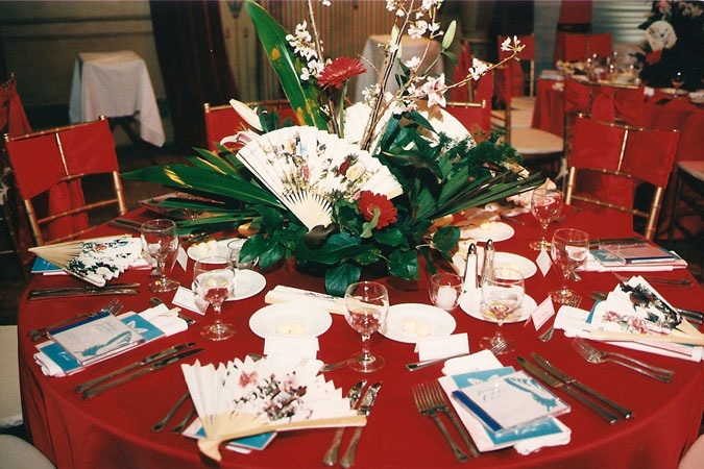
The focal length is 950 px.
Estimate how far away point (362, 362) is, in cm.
170.2
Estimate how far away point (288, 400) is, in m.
1.563
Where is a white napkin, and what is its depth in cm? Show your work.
Position in the image: (147, 315)
Edge pixels: (40, 366), (177, 315)
Span in the image = sqrt((177 - 40)^2 + (366 - 315)^2) = 146 px
Physical span ≈ 28.3 cm
Depth = focal length * physical span / span in the image = 950 * 28.3 / 146 = 184.1 cm
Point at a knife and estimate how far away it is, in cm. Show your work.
Position in the image: (140, 372)
Edge pixels: (82, 395), (203, 348)
Span in the image = sqrt((203 - 82)^2 + (395 - 348)^2) = 130 px
Physical span ≈ 22.3 cm
Depth = focal length * physical span / span in the image = 950 * 22.3 / 130 = 163.0 cm
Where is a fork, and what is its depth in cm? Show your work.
Position in the image: (626, 364)
Edge pixels: (573, 347), (671, 379)
Span in the image = sqrt((671 - 573)^2 + (379 - 347)^2) = 103 px
Physical span ≈ 18.8 cm
Depth = focal length * physical span / span in the image = 950 * 18.8 / 103 = 173.4 cm
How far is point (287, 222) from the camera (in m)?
1.993
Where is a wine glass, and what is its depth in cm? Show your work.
Position in the image: (366, 320)
Edge pixels: (365, 372), (366, 281)
Span in the image = sqrt((366 - 365)^2 + (372 - 281)^2) = 91 px
Physical span ≈ 16.1 cm
Depth = focal length * physical span / span in the image = 950 * 16.1 / 91 = 168.1 cm
